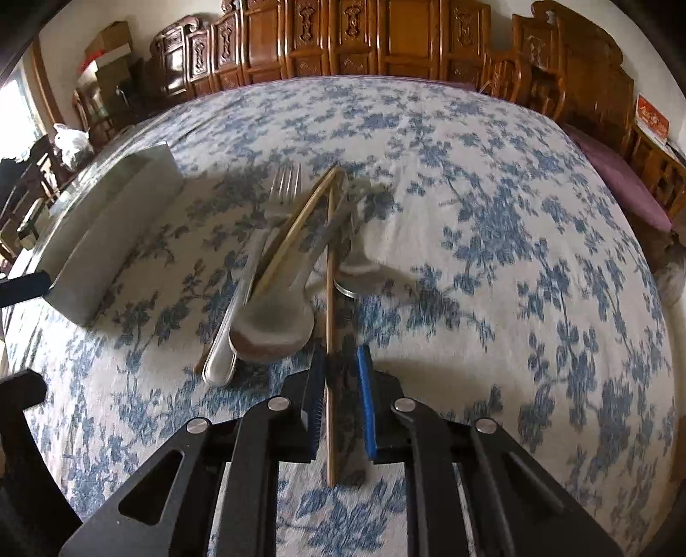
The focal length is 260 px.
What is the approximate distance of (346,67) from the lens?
0.872m

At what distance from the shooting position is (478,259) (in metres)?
0.158

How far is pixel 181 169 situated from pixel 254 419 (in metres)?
0.338

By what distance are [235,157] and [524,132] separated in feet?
1.373

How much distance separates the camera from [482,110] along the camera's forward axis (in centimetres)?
32.4

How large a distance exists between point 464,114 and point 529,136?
107 mm

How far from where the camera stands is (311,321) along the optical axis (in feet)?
0.449

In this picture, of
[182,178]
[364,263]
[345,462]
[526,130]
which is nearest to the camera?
[345,462]

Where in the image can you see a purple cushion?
(617, 167)

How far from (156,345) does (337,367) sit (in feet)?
0.398

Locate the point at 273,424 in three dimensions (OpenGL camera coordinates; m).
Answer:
(-0.020, -0.040, -0.069)

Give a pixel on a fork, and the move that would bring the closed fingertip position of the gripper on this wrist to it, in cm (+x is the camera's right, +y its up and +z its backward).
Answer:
(252, 265), offset (-5.9, 5.2, -3.7)

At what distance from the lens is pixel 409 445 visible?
65 mm

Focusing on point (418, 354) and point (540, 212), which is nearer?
point (418, 354)

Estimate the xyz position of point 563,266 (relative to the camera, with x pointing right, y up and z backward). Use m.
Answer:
(0.170, 0.018, -0.149)

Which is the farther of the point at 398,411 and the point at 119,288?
the point at 119,288

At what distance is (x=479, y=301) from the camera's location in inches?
5.56

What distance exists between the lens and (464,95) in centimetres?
37.3

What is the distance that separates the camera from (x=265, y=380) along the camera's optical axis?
0.127m
